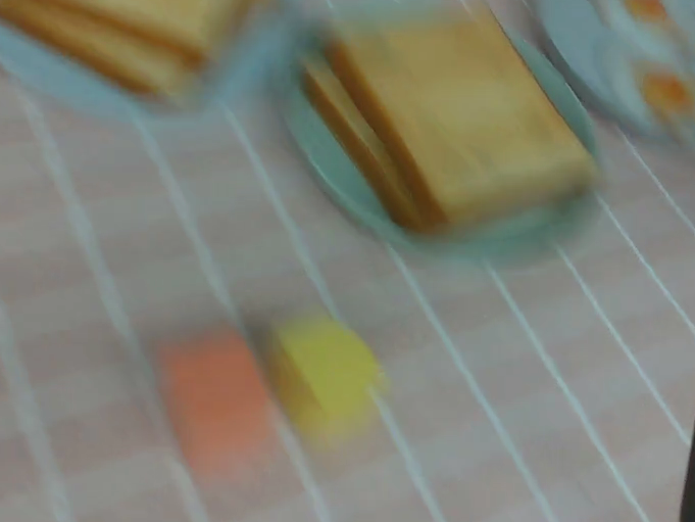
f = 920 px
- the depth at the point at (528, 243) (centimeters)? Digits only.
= 49.1
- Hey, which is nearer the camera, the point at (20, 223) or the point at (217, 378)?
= point at (217, 378)
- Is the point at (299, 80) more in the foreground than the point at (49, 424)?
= No.
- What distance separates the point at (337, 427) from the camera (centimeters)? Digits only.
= 41.2
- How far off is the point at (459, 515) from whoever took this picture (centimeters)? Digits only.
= 40.5
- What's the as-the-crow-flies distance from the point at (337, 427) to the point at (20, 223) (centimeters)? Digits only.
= 17.0
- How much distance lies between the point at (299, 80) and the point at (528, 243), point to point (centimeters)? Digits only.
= 15.3
